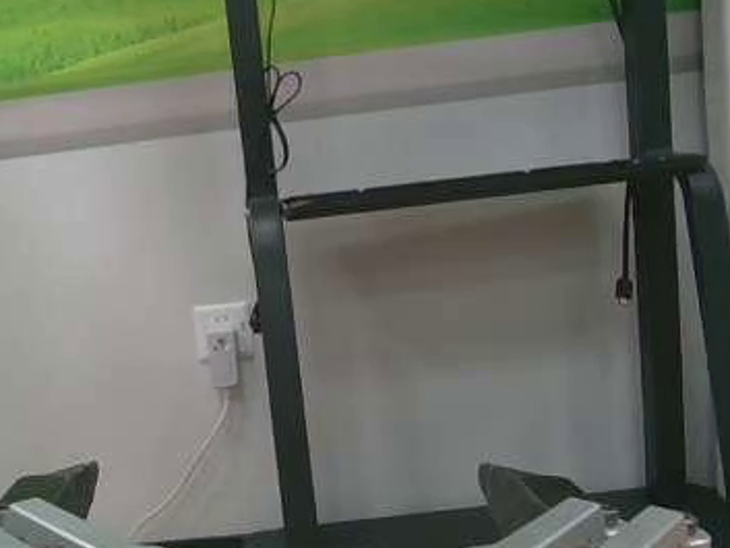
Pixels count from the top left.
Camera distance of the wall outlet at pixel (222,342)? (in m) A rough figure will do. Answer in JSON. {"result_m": 1.21}
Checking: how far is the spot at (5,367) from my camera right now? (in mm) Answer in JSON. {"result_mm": 1208}
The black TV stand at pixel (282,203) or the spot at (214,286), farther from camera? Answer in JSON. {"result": "spot at (214,286)"}
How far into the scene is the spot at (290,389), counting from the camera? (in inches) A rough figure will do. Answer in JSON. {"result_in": 37}
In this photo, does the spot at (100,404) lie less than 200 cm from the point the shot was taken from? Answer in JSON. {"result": true}
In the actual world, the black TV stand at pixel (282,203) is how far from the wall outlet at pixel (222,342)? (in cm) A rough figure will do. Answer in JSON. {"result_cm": 31}
